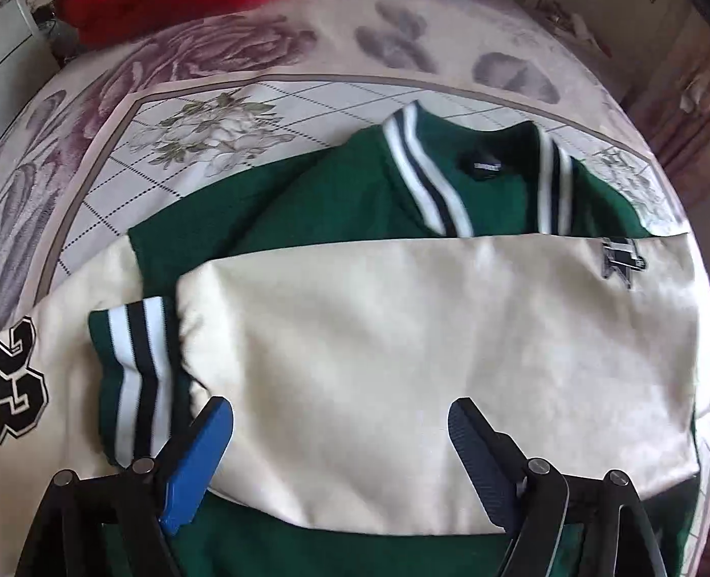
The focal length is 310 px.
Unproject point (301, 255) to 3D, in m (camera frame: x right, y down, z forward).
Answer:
(-0.032, -0.020, 0.185)

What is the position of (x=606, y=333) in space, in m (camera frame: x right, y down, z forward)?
(0.218, 0.033, 0.203)

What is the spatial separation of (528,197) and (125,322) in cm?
33.3

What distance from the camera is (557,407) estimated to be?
0.18 metres

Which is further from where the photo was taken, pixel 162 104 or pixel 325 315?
pixel 162 104

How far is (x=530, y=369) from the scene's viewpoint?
190 millimetres

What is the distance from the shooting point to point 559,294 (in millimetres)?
214

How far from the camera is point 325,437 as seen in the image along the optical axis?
0.16 m

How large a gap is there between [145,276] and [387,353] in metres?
0.18

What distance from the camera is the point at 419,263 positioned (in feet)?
0.67

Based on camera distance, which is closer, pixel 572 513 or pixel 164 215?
pixel 572 513

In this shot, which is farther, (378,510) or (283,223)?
(283,223)

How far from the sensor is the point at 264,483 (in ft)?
0.47

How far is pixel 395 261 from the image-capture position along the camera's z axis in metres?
0.20

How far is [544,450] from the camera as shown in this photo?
0.551ft

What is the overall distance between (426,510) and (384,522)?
27mm

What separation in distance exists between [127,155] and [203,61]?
0.639 ft
